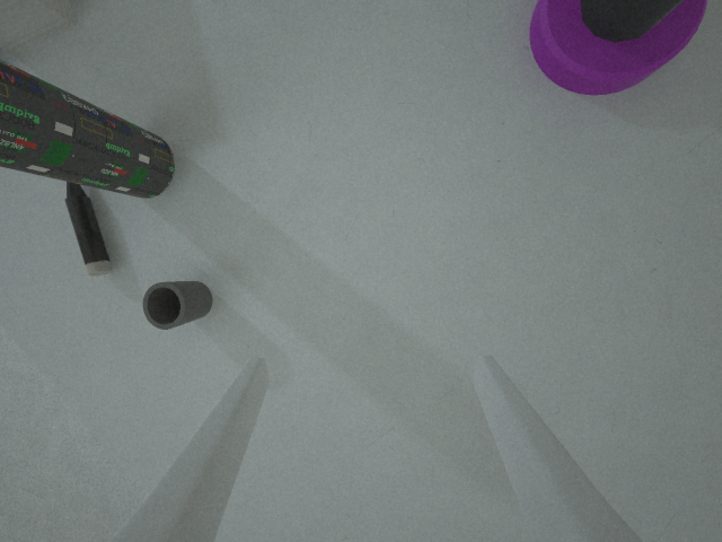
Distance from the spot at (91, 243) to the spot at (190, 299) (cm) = 11
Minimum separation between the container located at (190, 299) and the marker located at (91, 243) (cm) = 6
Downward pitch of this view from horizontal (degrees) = 80
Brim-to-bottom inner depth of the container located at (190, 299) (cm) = 3
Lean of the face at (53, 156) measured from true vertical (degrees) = 0
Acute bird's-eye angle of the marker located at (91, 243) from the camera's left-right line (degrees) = 72
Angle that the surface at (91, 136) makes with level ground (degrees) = 90
